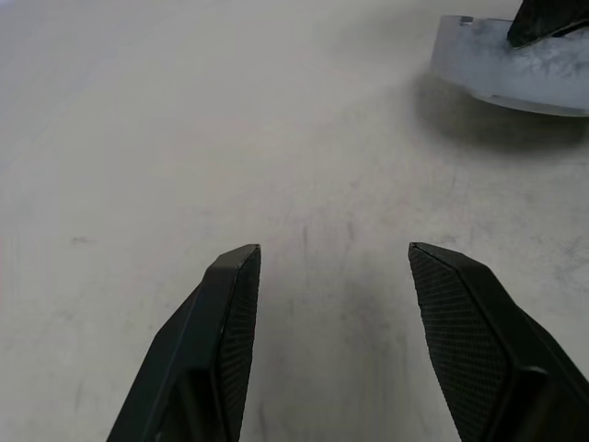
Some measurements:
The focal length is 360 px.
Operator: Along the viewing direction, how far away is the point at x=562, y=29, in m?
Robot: 0.122
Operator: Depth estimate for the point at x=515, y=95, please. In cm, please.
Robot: 13.3
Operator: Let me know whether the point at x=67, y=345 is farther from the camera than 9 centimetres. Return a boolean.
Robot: true
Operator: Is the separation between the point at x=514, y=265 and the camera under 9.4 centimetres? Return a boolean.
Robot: false
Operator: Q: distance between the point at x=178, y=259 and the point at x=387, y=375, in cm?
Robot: 9.4
